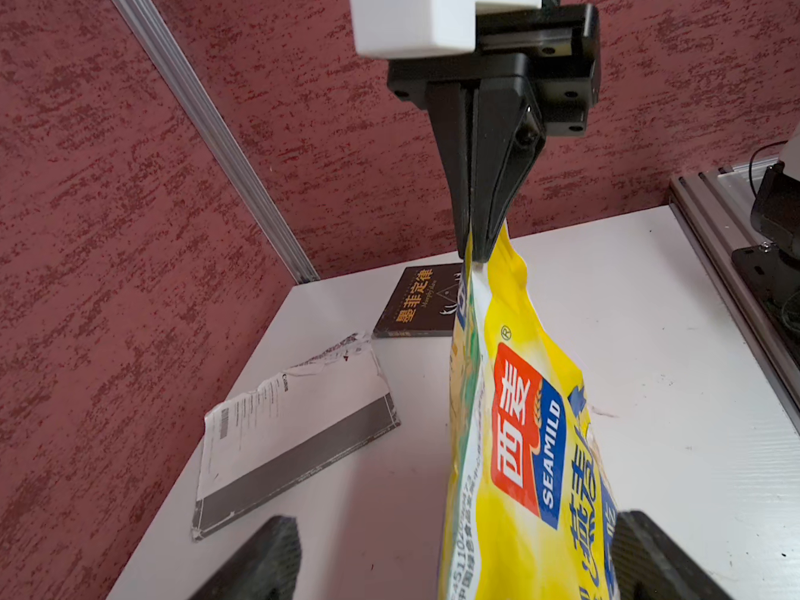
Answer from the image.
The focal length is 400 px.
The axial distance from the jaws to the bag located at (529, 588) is 3.3 centimeters.
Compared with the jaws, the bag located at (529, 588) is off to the right.
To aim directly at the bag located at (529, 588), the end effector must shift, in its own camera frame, down.
